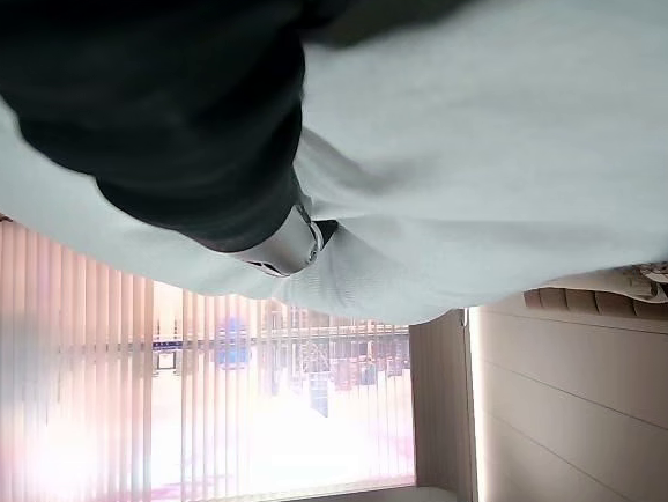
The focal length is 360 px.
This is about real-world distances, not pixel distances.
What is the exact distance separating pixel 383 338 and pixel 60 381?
1589mm

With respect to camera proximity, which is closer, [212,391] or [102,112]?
[102,112]

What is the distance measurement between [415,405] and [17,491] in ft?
6.519

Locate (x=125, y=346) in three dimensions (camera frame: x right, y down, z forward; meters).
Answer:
(-0.998, 0.459, 1.730)

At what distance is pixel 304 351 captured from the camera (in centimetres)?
192.0

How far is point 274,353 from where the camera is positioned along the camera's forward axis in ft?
6.182

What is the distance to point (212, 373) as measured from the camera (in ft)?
5.943

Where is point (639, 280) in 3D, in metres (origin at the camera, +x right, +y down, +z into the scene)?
(0.945, 0.093, 1.148)

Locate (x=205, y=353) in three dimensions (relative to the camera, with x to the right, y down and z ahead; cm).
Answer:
(-64.4, 51.4, 180.6)

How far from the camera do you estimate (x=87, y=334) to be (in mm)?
1699

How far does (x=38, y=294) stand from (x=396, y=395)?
6.085 ft

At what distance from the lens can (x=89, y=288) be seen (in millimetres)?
1708

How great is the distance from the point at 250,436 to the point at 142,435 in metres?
0.514

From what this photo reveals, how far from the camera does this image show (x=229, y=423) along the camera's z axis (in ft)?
5.990

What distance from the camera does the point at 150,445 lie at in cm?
174.4

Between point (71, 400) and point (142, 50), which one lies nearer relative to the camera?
point (142, 50)

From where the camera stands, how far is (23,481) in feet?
5.336

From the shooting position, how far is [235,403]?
1834mm

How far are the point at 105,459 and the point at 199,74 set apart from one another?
2189mm

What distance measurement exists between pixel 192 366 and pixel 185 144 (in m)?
1.913

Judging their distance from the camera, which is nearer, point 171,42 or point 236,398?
point 171,42
